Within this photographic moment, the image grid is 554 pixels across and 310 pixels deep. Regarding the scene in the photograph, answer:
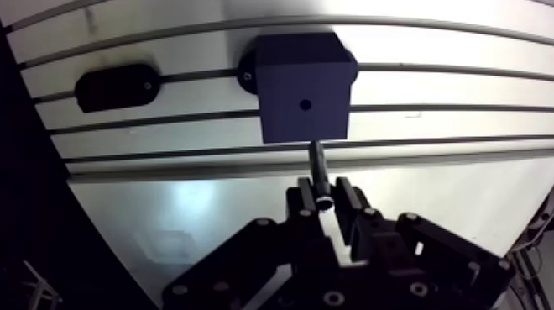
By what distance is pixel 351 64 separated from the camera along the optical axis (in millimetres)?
234

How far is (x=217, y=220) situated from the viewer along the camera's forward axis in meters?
0.44

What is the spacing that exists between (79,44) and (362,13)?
11.27 inches

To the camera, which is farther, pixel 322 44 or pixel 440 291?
pixel 322 44

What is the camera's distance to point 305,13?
273 millimetres

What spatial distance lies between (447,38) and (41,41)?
0.43 metres

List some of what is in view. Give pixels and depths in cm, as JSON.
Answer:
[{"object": "slotted aluminium bench", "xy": [433, 48], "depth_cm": 29.3}]

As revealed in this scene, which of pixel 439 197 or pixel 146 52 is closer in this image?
pixel 146 52

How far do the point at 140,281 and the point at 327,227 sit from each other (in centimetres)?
39.3

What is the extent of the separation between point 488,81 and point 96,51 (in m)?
0.44

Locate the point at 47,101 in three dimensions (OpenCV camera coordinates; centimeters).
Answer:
(-28.2, -6.8, 32.0)

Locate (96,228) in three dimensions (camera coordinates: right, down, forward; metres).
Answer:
(-0.301, 0.123, 0.467)

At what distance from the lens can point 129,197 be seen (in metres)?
0.41

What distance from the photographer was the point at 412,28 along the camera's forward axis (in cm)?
28.0

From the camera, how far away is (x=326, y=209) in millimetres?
165

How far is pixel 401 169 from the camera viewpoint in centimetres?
38.7

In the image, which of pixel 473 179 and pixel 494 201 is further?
pixel 494 201

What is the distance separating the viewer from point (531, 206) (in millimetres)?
452
